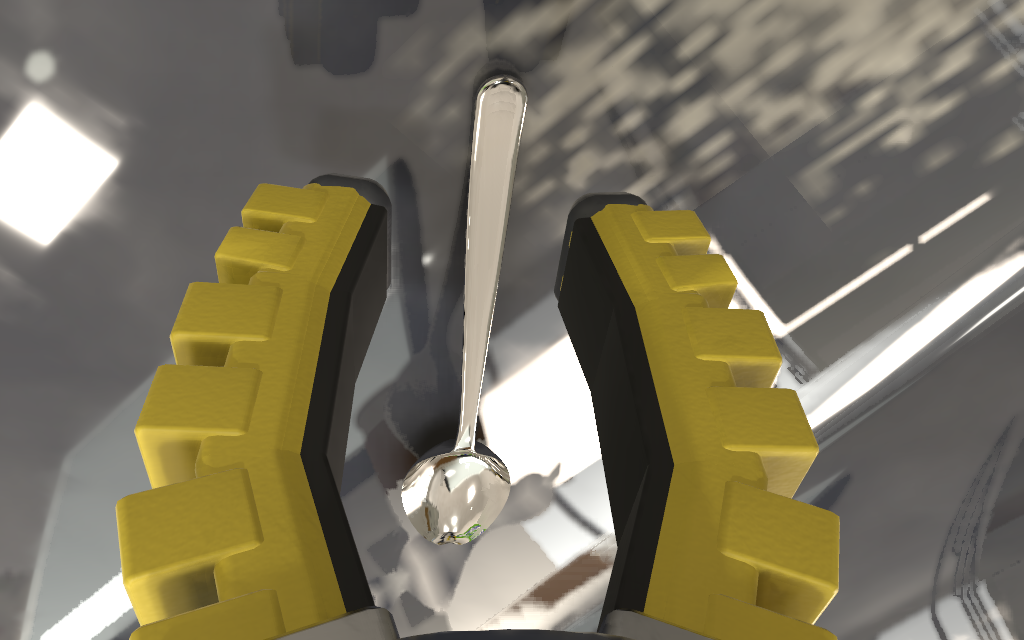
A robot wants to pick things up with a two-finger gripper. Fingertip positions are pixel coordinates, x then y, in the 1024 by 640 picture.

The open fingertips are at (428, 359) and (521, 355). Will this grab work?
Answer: Yes

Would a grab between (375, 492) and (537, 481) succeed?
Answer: Yes

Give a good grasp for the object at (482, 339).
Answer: [[405, 390], [525, 387]]

